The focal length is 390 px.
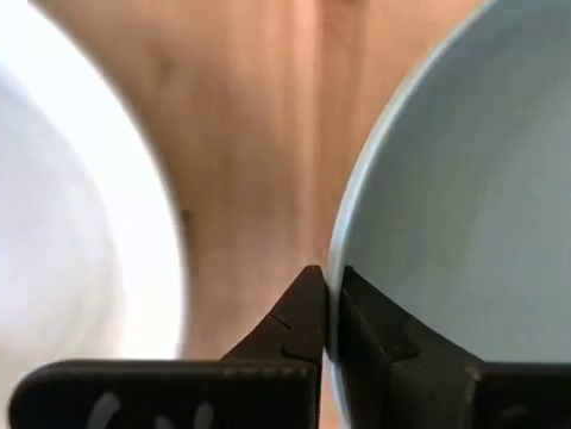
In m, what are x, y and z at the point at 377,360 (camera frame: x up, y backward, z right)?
(-0.025, -0.064, 0.016)

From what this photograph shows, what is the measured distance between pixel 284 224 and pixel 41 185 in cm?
8.6

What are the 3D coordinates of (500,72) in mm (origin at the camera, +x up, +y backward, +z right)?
(39, -103, 58)

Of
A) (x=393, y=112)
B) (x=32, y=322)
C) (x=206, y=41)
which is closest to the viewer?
(x=393, y=112)

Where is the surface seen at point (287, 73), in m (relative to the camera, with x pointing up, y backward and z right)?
(0.047, -0.128, 0.001)

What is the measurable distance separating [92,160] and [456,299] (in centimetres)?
12.4

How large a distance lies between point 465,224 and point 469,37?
53mm

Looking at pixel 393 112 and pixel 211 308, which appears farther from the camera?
pixel 211 308

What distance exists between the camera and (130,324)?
0.457ft

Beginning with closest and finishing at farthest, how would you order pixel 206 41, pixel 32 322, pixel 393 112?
1. pixel 393 112
2. pixel 206 41
3. pixel 32 322

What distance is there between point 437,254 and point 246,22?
9.5 cm

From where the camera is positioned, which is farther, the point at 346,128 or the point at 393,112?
the point at 346,128

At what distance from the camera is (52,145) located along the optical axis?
0.431ft

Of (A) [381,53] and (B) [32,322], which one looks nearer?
(A) [381,53]

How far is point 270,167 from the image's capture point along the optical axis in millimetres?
136

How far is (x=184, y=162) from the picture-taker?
0.14 meters

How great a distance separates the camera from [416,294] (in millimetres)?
115

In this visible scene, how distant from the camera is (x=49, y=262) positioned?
0.465ft

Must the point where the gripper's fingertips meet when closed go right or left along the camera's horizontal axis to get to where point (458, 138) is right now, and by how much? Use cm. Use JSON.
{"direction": "right", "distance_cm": 3.6}

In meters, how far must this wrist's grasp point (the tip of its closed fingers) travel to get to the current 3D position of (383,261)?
0.02

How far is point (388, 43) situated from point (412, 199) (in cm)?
5.5

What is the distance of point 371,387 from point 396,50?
0.348ft

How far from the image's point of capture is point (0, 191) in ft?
0.44

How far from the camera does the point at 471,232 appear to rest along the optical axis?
11.7 centimetres

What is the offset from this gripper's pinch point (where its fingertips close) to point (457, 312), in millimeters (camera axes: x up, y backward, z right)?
(-11, -11, 41)

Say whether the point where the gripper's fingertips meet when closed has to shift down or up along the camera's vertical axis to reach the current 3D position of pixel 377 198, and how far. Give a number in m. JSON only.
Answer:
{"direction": "up", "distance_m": 0.024}

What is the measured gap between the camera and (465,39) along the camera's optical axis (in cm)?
9.3
